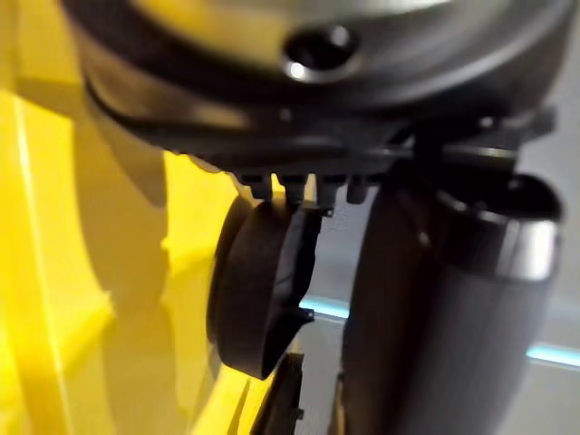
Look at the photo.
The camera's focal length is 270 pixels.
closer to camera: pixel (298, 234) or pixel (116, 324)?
pixel (116, 324)

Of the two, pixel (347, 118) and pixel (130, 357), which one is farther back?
pixel (130, 357)

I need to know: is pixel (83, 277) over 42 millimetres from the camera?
yes

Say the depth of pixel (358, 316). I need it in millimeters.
66

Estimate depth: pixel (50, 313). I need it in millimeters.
68

